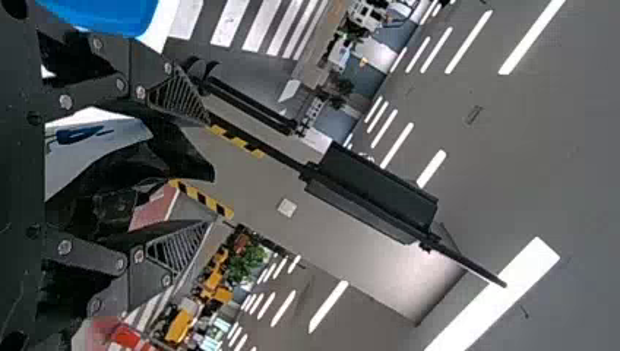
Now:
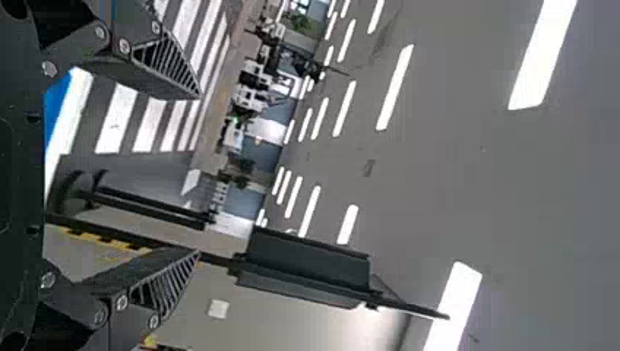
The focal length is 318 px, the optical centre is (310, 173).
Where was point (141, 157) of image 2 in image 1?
[248, 56]
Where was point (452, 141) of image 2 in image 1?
[589, 103]
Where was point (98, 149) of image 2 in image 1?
[213, 40]
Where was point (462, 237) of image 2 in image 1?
[554, 214]
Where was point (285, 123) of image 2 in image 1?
[397, 49]
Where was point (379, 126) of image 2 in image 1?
[502, 70]
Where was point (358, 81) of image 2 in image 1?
[494, 12]
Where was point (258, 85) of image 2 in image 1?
[377, 1]
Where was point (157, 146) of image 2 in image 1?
[264, 49]
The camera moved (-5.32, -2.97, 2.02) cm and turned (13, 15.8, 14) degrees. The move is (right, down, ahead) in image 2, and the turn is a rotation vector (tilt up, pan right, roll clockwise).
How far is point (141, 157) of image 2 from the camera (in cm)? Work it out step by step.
In image 1: (248, 56)
Lens distortion: small
With the camera's turn undone = (248, 56) rotated by (-13, -15.8, -14) degrees = (136, 155)
Disparity in x = 136 − 141 = -5 px, too small to triangulate
Depth ≈ 315.4 cm
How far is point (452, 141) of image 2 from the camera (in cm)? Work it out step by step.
In image 1: (589, 103)
Lens distortion: small
With the camera's turn undone = (589, 103) rotated by (-13, -15.8, -14) degrees = (444, 138)
Disparity in x = 444 − 452 = -8 px, too small to triangulate
Depth ≈ 277.9 cm
